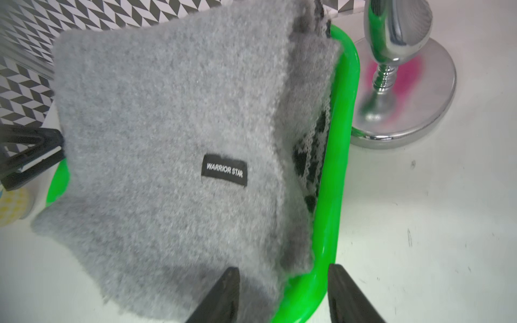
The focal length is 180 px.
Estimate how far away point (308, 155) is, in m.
0.162
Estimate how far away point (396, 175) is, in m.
0.214
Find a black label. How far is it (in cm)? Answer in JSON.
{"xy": [229, 169], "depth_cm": 14.2}
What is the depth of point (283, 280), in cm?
11.8
